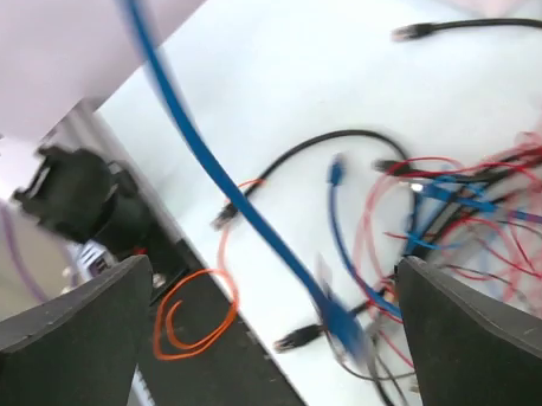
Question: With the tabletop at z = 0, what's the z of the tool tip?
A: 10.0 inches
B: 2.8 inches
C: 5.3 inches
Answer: A: 10.0 inches

